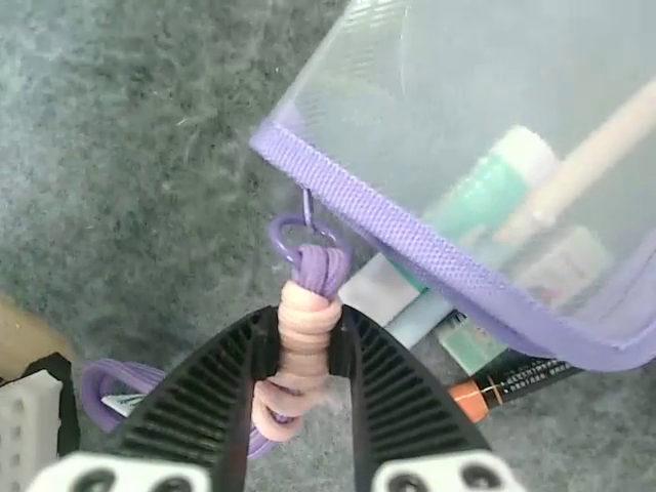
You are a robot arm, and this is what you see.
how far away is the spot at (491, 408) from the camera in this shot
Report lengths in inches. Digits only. 6.4
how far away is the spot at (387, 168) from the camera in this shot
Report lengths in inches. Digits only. 6.4
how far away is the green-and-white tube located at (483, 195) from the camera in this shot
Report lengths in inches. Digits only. 6.0
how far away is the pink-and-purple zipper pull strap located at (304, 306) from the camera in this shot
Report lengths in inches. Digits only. 4.8
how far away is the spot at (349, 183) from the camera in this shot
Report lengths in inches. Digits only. 5.4
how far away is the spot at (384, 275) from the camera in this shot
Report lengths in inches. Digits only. 6.2
